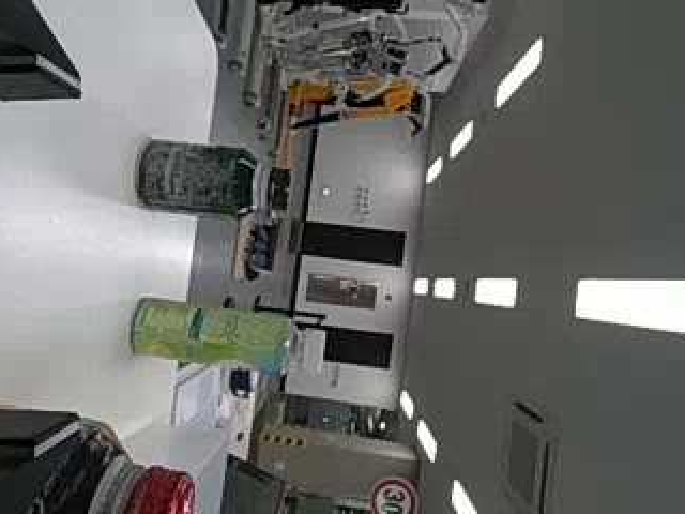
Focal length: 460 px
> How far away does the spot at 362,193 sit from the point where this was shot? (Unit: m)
10.7
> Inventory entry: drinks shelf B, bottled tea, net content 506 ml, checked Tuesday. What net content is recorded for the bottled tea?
506 ml
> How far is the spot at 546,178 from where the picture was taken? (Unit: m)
4.5
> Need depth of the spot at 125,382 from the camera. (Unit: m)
0.4
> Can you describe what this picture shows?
A sideways view of a lab-like room shows bottles on a white table, with doors, machinery and ceiling lights in the background.
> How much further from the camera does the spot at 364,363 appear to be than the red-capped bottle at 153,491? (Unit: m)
10.5
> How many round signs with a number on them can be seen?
One
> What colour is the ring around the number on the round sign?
Red
